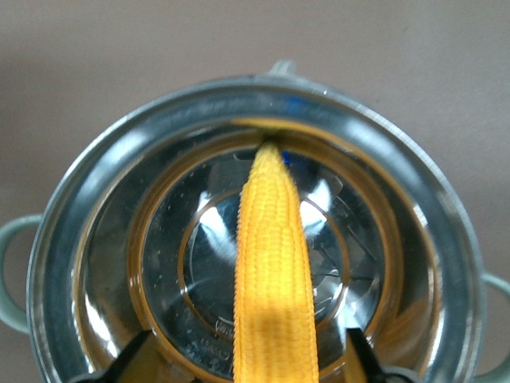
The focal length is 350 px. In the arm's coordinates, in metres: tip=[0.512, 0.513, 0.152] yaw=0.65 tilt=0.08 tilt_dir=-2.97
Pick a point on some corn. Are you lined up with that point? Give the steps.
Corn: at (276, 378)
Going straight down, the gripper lands at: (253, 332)
Error right in the picture ≈ 0.011 m
Error up in the picture ≈ -0.021 m
Picture right, in the arm's axes = (cos(yaw), sin(yaw)) = (cos(0.65), sin(0.65)) = (0.796, 0.605)
Picture up, in the arm's axes = (-sin(yaw), cos(yaw)) = (-0.605, 0.796)
Move = error right × picture right + error up × picture up = 0.011 × (0.796, 0.605) + (-0.021) × (-0.605, 0.796) = (0.021, -0.010) m
New position = tip + move = (0.512, 0.513) + (0.021, -0.010) = (0.533, 0.503) m
Length of the move = √(0.021² + (-0.010)²) = 0.023 m
Lined up (within 0.02 m)? 0.023 ≥ 0.02, so no
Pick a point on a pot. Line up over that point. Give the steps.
Pot: at (134, 252)
Going straight down, the gripper lands at: (253, 332)
Error right in the picture ≈ -0.089 m
Error up in the picture ≈ 0.025 m
Picture right, in the arm's axes = (cos(yaw), sin(yaw)) = (cos(0.65), sin(0.65)) = (0.796, 0.605)
Picture up, in the arm's axes = (-sin(yaw), cos(yaw)) = (-0.605, 0.796)
Move = error right × picture right + error up × picture up = -0.089 × (0.796, 0.605) + 0.025 × (-0.605, 0.796) = (-0.086, -0.034) m
New position = tip + move = (0.512, 0.513) + (-0.086, -0.034) = (0.426, 0.479) m
Length of the move = √((-0.086)² + (-0.034)²) = 0.092 m
Lined up already (within 0.02 m)? 0.092 ≥ 0.02, so no
